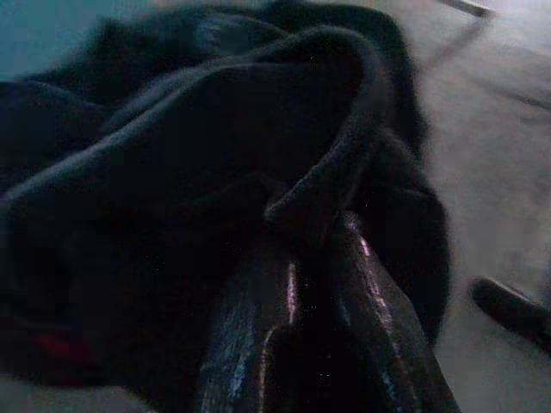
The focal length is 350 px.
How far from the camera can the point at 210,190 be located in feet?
0.301

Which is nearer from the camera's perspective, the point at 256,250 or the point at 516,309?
the point at 256,250

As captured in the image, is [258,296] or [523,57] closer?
[258,296]

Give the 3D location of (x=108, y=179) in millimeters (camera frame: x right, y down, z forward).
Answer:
(-45, -8, 90)

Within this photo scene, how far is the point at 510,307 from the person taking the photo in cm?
61.9

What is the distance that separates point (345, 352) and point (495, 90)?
3.262 feet

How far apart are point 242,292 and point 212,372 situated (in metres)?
0.015

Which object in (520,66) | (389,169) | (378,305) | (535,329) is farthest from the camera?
(520,66)

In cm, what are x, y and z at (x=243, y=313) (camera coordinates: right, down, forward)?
(-0.6, 1.8, 6.0)

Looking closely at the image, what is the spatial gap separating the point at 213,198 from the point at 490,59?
1044mm

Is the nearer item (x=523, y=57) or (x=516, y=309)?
(x=516, y=309)

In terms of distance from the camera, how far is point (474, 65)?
2.898 ft

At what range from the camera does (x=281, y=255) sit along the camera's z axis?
0.225ft

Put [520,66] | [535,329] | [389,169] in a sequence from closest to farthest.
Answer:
[389,169] < [535,329] < [520,66]

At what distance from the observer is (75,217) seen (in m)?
0.091

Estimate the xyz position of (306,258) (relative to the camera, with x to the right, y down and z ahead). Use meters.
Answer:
(0.006, 0.010, 0.072)

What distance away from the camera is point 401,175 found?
92 millimetres

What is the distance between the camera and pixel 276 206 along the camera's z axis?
0.074 meters

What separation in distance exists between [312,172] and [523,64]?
105.3 cm

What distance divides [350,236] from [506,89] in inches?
38.90

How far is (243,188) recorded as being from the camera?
9.0cm

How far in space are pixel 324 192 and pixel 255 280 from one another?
23mm

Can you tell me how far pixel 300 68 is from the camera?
0.091 meters
